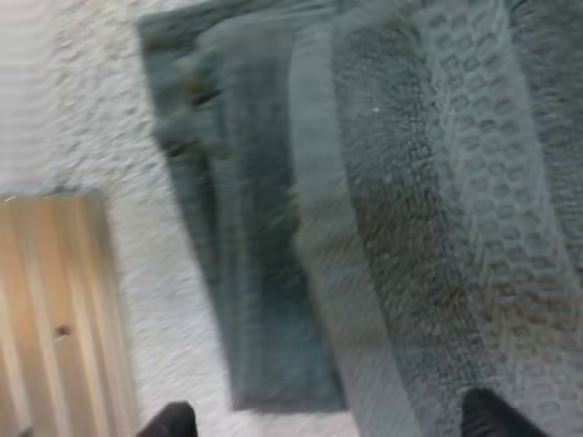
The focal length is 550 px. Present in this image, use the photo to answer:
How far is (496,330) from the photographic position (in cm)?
14.9

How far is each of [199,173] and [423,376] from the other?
85 millimetres

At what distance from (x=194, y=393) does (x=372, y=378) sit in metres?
0.119

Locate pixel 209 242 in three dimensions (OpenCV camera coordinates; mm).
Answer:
(-27, 4, 162)

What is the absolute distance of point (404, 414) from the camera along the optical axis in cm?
15.8

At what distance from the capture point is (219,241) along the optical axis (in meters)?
0.161

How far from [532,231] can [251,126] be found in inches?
3.11

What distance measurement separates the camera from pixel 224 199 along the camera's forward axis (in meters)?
0.158

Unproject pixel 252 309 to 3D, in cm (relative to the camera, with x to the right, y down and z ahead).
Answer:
(-1.5, 2.4, 16.3)

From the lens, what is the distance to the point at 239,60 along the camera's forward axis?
150mm

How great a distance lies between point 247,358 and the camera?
0.552ft

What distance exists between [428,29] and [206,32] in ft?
0.194

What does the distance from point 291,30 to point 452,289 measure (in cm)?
8.2

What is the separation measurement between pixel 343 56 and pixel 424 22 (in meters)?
0.022

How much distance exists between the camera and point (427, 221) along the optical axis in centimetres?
14.9

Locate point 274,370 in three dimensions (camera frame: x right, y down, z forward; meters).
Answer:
(-0.009, 0.043, 0.166)

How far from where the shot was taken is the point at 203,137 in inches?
6.15

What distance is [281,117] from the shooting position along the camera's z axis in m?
0.152
